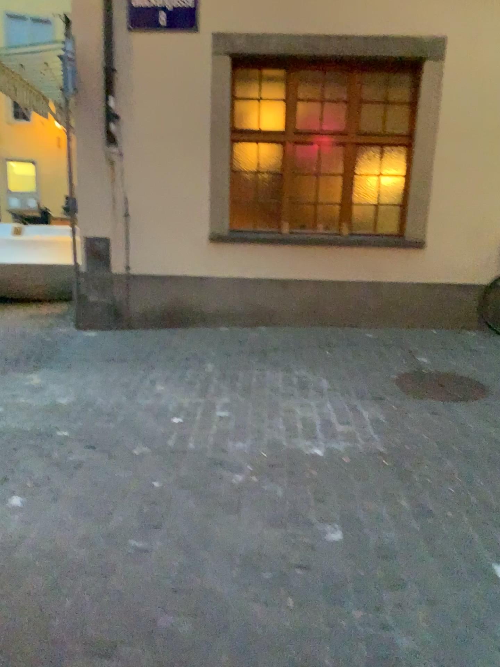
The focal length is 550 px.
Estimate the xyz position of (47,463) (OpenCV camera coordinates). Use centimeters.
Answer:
(-113, 77, 309)

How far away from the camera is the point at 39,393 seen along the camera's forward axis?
14.2 ft

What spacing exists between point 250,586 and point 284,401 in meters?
2.20

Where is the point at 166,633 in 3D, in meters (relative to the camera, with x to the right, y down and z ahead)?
(-0.27, 1.01, 1.82)

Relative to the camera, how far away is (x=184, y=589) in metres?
2.02

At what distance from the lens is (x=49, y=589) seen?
201cm

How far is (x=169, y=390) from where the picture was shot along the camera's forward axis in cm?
445

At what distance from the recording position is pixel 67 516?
252 cm

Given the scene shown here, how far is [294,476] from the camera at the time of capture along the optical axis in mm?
2914

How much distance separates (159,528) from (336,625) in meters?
0.89

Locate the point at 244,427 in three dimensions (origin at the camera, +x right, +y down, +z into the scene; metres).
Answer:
(-0.03, 0.66, 3.64)

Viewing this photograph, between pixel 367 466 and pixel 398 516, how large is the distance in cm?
52

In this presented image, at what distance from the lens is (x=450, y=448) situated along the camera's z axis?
10.9ft

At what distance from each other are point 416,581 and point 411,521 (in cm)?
45

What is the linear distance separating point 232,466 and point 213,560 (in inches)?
33.9

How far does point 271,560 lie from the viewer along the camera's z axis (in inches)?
86.3

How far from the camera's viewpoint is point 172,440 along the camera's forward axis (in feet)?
11.2
